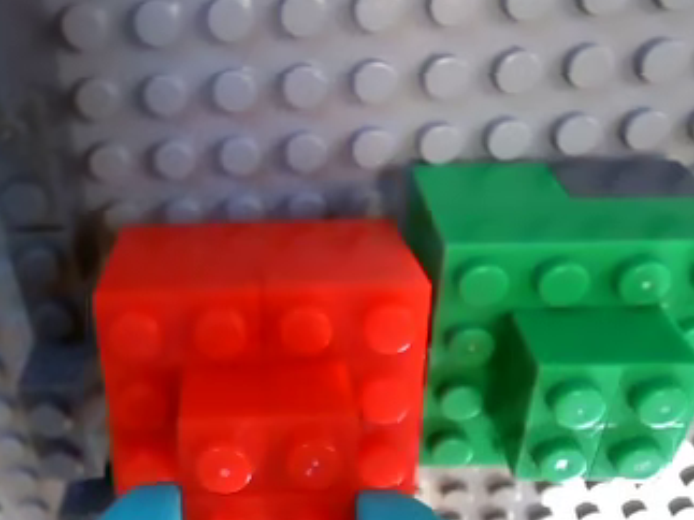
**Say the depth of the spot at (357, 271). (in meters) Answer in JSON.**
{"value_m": 0.071}

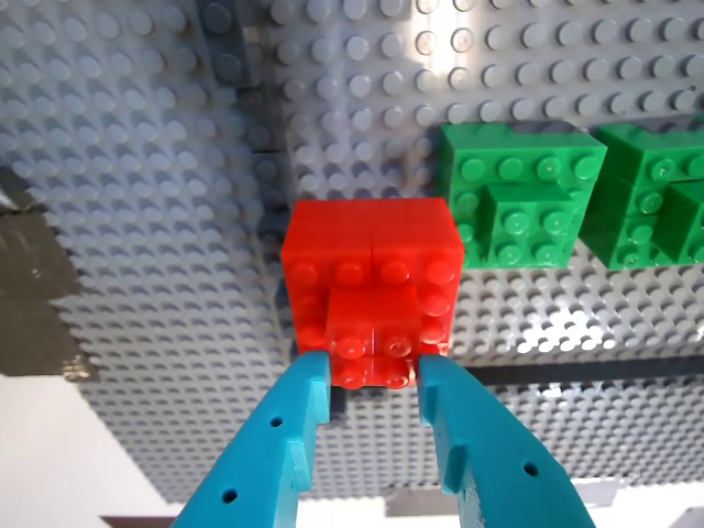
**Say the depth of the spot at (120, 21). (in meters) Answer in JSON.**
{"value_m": 0.081}

